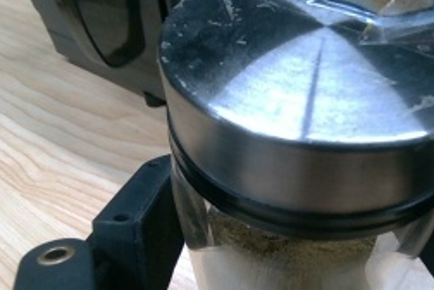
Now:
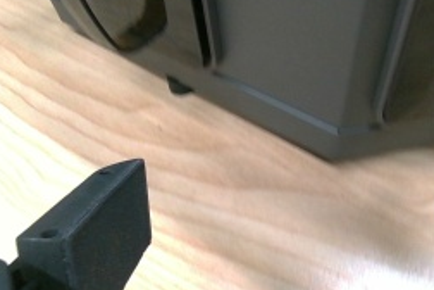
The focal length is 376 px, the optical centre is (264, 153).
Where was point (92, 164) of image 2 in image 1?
[82, 158]
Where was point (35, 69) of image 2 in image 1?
[33, 89]
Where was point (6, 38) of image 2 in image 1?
[8, 66]
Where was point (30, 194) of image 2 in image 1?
[29, 179]
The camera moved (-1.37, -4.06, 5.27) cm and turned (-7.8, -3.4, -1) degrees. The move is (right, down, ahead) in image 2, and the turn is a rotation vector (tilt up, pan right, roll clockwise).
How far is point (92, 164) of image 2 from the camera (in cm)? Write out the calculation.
Same point in image 1: (82, 158)
Lens distortion: small
Corrected for the turn = (82, 158) rotated by (7.8, 3.4, 1) degrees = (108, 104)
Parallax in y = 104 - 164 = -60 px
Pixels from centre = 104 - 153 = -49 px
Depth = (focal length * move down - pixels from centre * move ahead) / parallax = (376 * (-4.06) - (-49) * 5.27) / (-60) = (-1526.56 - (-258.23)) / (-60) = -1268.33 / (-60) = 21.1 cm
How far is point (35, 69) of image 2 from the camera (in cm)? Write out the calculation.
Same point in image 1: (33, 89)
Lens distortion: small
Corrected for the turn = (33, 89) rotated by (7.8, 3.4, 1) degrees = (57, 34)
Parallax in y = 34 - 69 = -35 px
Pixels from centre = 34 - 153 = -119 px
Depth = (focal length * move down - pixels from centre * move ahead) / parallax = (376 * (-4.06) - (-119) * 5.27) / (-35) = (-1526.56 - (-627.13)) / (-35) = -899.43 / (-35) = 25.7 cm
